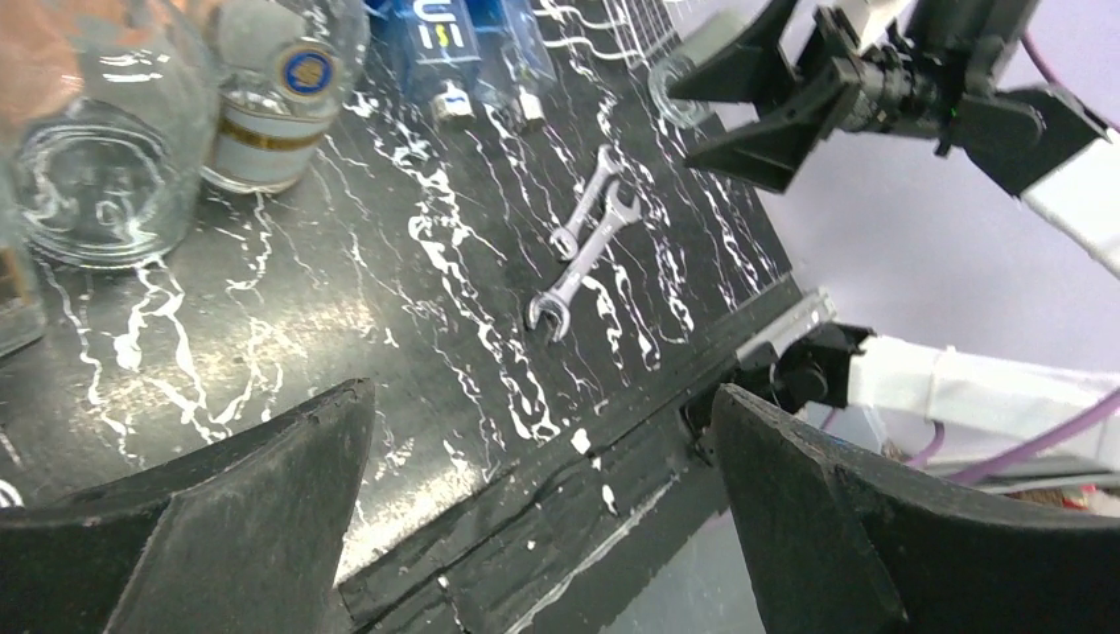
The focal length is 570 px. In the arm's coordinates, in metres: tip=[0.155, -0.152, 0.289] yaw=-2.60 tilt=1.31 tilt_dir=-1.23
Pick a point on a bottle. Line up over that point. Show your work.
Bottle: at (433, 45)
Going straight down, the gripper lands at: (281, 476)
Offset right in the picture: about 0.042 m
Offset up in the picture: about 0.317 m
Picture right, in the arm's axes = (cos(yaw), sin(yaw)) = (cos(-2.60), sin(-2.60)) = (-0.857, -0.516)
Picture up, in the arm's axes = (-sin(yaw), cos(yaw)) = (0.516, -0.857)
Move = offset right * picture right + offset up * picture up = 0.042 * (-0.857, -0.516) + 0.317 * (0.516, -0.857) = (0.128, -0.293) m
Target = tip + move = (0.155, -0.152) + (0.128, -0.293) = (0.283, -0.445) m
Distance to move = sqrt(0.128^2 + (-0.293)^2) = 0.320 m
Lined up before the move (within 0.02 m)? 0.320 >= 0.02, so no
